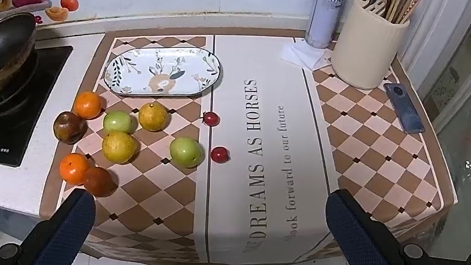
Input: How long is the empty oval floral plate near (163,71) from one end to the other?
Output: approx. 28.8 cm
